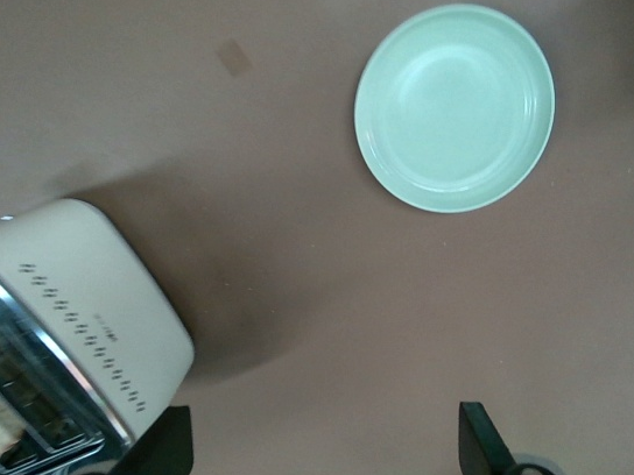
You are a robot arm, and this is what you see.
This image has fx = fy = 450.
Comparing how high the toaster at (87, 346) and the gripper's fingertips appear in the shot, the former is higher.
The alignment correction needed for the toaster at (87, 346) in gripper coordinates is 8.8 inches to the left and 1.8 inches down.
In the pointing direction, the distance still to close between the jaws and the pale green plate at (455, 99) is 12.3 inches.
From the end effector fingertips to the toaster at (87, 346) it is 12.4 inches.
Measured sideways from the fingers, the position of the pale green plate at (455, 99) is 4.3 inches to the right.
